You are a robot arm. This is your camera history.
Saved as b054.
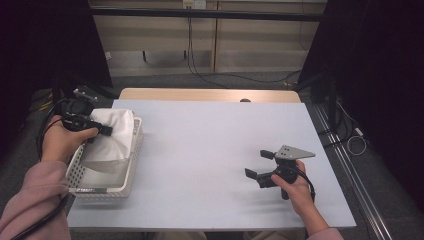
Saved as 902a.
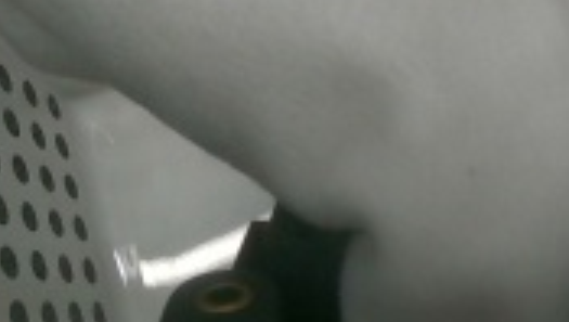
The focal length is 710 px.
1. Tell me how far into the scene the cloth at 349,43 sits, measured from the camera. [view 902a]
2.8 inches
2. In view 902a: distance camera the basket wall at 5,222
7.6 inches
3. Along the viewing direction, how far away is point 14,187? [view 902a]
8.0 inches
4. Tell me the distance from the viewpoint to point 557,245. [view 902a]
2.9 inches
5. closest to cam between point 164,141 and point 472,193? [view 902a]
point 472,193
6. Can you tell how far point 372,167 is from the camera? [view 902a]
3.0 inches
